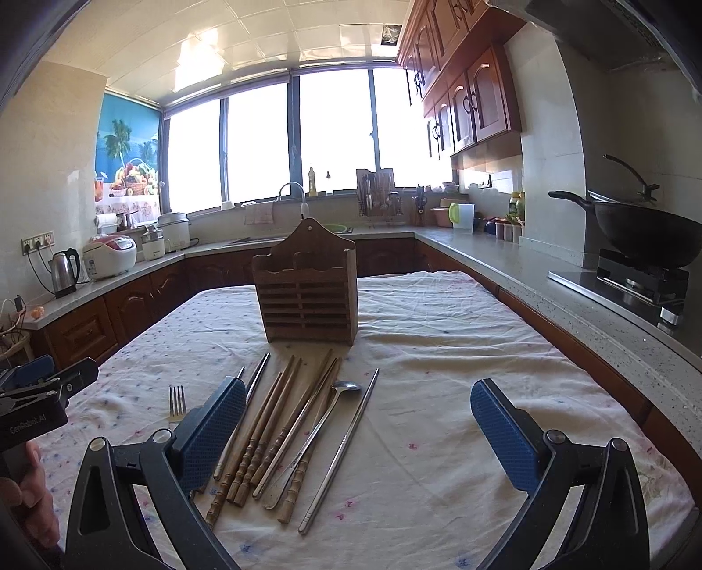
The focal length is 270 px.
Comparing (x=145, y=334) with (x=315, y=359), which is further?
(x=145, y=334)

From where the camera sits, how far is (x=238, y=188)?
2021 mm

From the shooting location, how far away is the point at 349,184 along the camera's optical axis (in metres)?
2.008

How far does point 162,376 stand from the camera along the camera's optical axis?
31.0cm

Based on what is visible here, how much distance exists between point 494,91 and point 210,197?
2.250 m

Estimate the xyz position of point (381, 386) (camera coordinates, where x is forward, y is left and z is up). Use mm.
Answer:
(296, -29, -98)

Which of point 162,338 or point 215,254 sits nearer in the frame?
point 162,338

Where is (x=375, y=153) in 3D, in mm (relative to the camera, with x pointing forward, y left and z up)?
(1939, -151, 1184)

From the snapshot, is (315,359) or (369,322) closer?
(315,359)

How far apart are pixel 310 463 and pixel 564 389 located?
28.9 centimetres

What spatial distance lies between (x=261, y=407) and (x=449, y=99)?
1.679 m

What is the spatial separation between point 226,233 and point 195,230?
1.087 ft

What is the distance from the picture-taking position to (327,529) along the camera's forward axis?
0.136m

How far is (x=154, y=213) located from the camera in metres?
1.842

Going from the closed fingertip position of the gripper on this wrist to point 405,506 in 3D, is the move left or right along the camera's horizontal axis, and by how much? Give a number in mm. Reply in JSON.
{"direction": "right", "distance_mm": 34}

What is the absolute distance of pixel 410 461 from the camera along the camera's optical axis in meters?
0.192

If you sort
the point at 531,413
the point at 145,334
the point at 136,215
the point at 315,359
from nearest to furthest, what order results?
1. the point at 531,413
2. the point at 315,359
3. the point at 145,334
4. the point at 136,215

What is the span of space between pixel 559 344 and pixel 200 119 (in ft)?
9.381

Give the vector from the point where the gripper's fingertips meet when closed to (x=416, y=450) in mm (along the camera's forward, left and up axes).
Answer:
(74, -50, -92)

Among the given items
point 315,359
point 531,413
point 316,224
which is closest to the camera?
point 531,413

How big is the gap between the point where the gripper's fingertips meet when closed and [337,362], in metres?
0.228

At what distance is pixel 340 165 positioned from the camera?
1.968 meters

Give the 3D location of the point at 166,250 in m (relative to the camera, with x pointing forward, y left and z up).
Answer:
(1.565, 1.365, 0.360)

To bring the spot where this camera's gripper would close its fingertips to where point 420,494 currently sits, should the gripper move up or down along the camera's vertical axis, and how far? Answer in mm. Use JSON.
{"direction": "down", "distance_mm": 108}

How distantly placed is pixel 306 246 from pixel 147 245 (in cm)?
159.5

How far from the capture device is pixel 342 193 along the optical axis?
1.972 metres

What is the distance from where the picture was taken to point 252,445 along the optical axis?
0.682 ft
